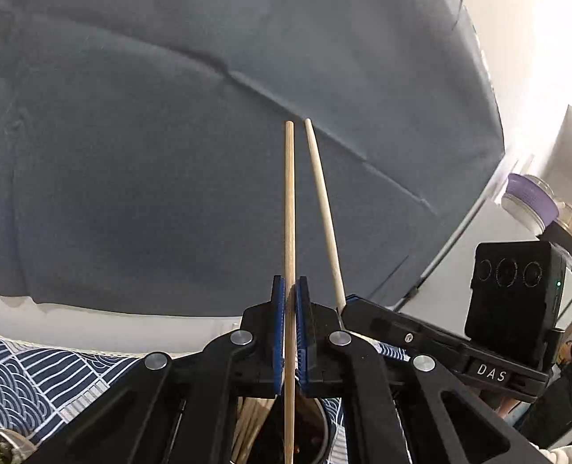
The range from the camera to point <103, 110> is 0.158 m.
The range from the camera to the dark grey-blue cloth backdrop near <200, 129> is 0.209 m.
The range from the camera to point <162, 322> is 0.346 m.
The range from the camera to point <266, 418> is 0.185 m.
